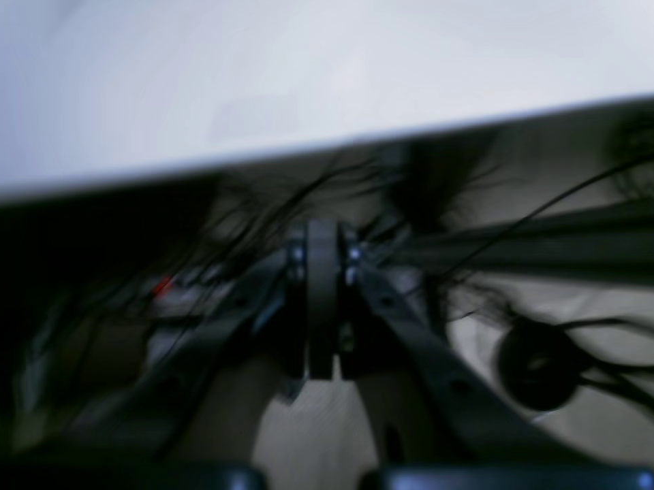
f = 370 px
is the spot at pixel (x=518, y=50) further away than 20 cm from cam
Reply YES or NO.
Answer: NO
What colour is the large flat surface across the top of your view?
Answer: The large flat surface is white.
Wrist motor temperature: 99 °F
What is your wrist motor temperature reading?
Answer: My wrist motor temperature reads 99 °F.
Is it more than 30 cm from the camera to the spot at pixel (x=378, y=64)? Reply YES or NO.
Answer: NO
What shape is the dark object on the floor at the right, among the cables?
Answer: Roughly round
What is the depth value of the spot at pixel (x=555, y=52)?
Answer: 15.0 cm
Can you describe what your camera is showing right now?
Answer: I see a blurry view of a pale tabletop with dark cables and other clutter in the space below it, and my dark gripper in the foreground.
